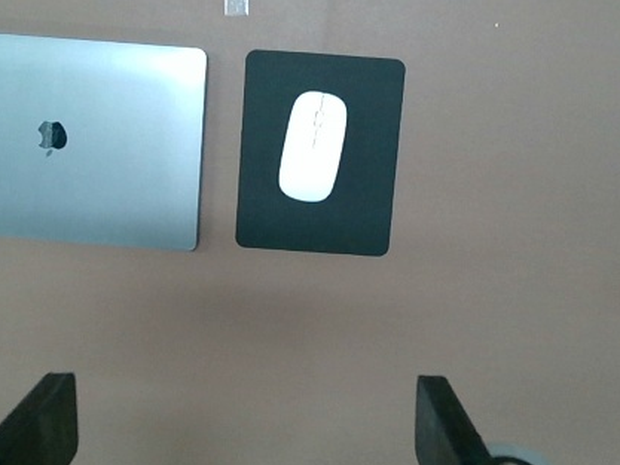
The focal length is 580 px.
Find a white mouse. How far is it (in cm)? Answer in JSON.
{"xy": [317, 116], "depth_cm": 59.8}
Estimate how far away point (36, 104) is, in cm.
58.9
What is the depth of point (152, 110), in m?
0.59
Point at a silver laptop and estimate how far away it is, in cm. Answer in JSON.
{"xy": [46, 138], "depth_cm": 59.3}
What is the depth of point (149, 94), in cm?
58.6
